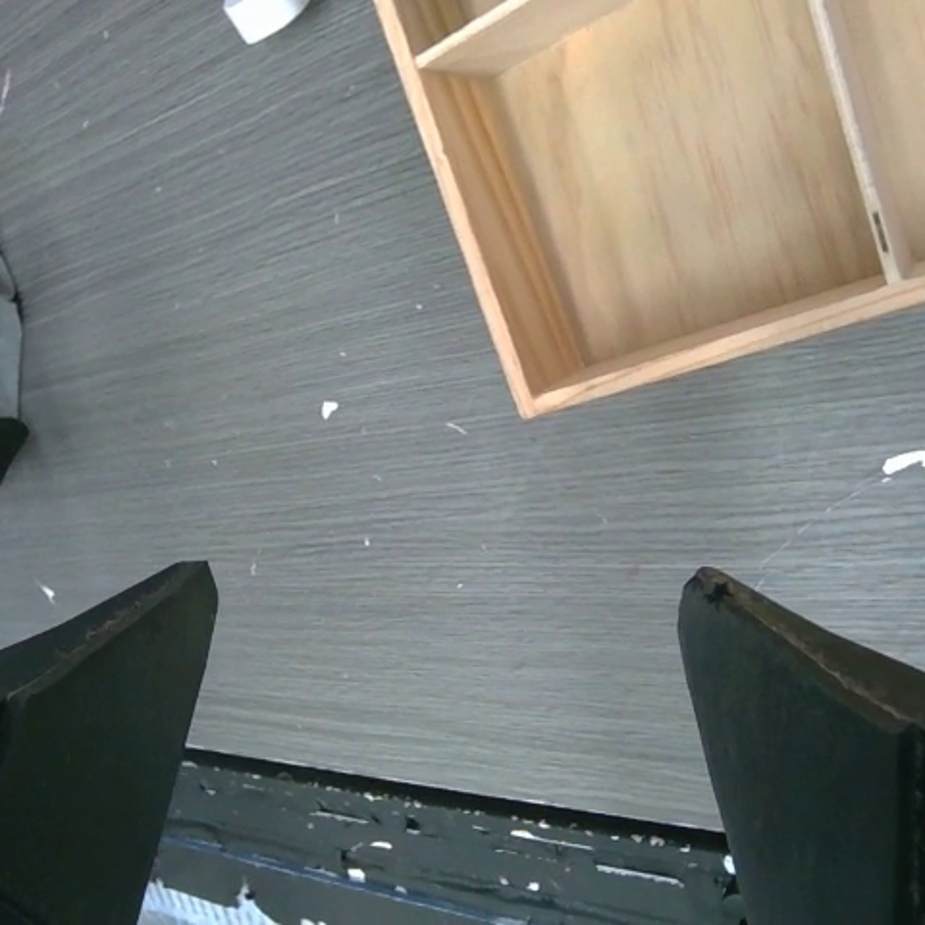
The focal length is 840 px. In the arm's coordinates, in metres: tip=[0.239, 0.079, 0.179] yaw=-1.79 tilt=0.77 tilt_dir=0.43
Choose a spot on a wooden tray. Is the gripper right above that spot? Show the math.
Wooden tray: pixel (740, 172)
Where the gripper would land: (692, 407)
Offset right in the image ≈ 0.011 m
Offset up in the image ≈ 0.076 m
Image right, in the arm's axes = (cos(yaw), sin(yaw)) = (cos(-1.79), sin(-1.79)) = (-0.217, -0.976)
Image up, in the arm's axes = (-sin(yaw), cos(yaw)) = (0.976, -0.217)
Move = offset right × image right + offset up × image up = 0.011 × (-0.217, -0.976) + 0.076 × (0.976, -0.217) = (0.072, -0.027) m
Target = tip + move = (0.239, 0.079) + (0.072, -0.027) = (0.311, 0.052) m
Length of the move = √(0.072² + (-0.027)²) = 0.077 m
Lined up (within 0.02 m)? 0.077 ≥ 0.02, so no
